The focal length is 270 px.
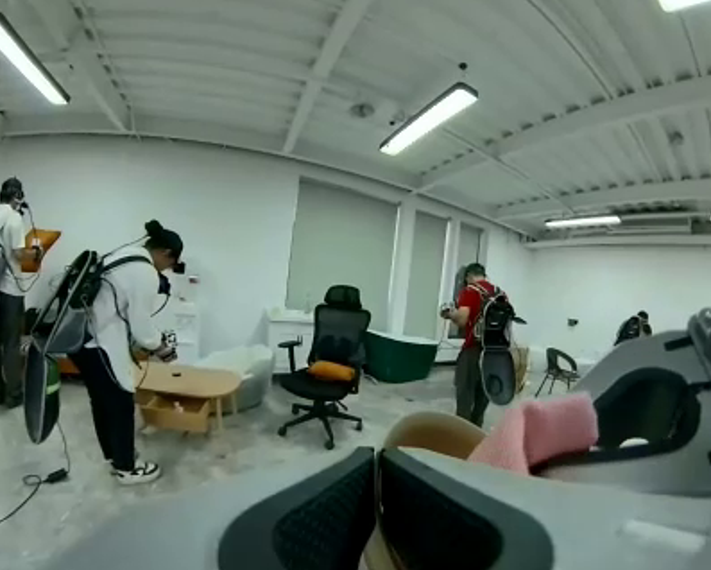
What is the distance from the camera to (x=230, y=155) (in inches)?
117.22

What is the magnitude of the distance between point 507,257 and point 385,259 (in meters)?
2.60

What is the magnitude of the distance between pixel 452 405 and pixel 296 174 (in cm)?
330.0

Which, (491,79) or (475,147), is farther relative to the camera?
(475,147)

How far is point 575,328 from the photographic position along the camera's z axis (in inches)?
154.19

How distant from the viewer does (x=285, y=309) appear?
10.762 ft

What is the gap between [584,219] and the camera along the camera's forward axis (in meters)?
3.15

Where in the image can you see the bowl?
[421,443]

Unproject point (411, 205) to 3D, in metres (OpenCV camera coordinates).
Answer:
(0.827, -1.220, 4.001)

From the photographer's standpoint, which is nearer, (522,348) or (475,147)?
(475,147)

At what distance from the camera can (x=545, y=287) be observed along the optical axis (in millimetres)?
4528

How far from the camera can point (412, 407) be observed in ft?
8.35

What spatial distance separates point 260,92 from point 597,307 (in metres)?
5.60

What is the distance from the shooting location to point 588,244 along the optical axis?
3.74 meters

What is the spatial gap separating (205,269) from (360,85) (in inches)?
95.00

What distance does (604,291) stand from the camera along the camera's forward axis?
3542 mm

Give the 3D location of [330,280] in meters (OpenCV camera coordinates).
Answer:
(-0.334, -0.063, 3.592)

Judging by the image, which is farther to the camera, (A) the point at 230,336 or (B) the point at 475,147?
(A) the point at 230,336
